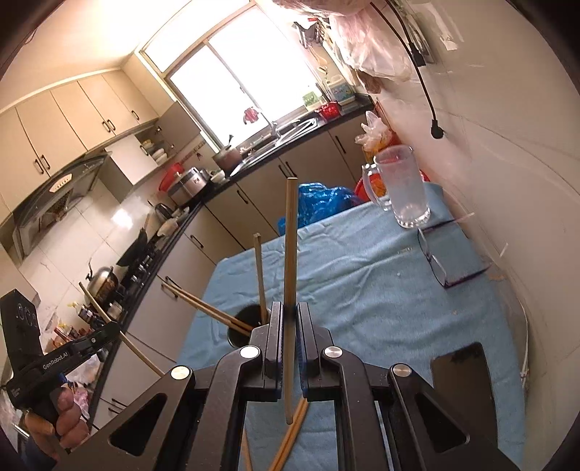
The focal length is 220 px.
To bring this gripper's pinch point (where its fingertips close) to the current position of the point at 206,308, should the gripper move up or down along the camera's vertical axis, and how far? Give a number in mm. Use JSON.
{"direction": "down", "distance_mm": 55}

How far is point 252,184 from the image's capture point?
1.524 m

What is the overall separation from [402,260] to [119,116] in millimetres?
2140

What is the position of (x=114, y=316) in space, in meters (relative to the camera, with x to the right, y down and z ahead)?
(-0.910, 0.351, 0.881)

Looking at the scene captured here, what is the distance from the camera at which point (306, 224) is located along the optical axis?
955 millimetres

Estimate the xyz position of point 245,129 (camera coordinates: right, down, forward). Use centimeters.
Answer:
(-37.8, -112.2, 181.7)

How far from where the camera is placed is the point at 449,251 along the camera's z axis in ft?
1.016

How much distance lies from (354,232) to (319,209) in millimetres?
284

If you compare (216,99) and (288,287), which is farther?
(216,99)

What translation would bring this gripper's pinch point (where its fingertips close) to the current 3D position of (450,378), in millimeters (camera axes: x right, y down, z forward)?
(202, 121, 54)

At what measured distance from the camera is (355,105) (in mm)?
1168

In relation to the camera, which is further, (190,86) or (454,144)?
(190,86)

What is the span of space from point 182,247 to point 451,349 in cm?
146.9

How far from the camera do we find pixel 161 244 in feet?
4.524

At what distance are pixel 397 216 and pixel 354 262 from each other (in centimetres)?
13.9

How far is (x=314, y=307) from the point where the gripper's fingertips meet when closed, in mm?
292

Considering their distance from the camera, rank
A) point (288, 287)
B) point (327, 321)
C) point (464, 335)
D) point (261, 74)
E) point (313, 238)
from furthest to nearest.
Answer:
point (261, 74) > point (313, 238) > point (327, 321) > point (464, 335) > point (288, 287)

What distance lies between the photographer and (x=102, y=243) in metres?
1.250

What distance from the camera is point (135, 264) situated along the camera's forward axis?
4.072 ft

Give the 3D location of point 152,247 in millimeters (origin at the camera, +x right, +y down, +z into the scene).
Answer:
(-942, -21, 1373)

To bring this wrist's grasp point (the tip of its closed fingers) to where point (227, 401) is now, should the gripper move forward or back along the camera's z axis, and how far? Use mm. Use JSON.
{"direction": "back", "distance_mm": 77}

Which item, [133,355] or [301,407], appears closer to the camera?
[301,407]

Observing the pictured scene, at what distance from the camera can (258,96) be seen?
159.5 cm

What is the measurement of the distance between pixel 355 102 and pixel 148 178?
188.2 centimetres

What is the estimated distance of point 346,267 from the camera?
1.415ft

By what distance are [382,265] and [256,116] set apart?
157.6 centimetres

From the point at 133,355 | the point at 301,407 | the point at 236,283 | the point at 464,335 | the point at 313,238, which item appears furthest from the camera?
the point at 133,355
